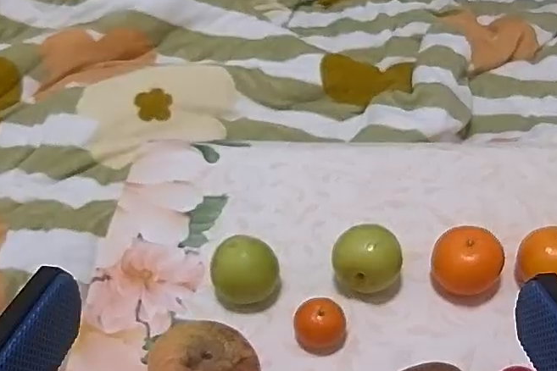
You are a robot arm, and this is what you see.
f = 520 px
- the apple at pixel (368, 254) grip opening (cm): 5.3
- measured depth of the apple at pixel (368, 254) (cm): 37.2
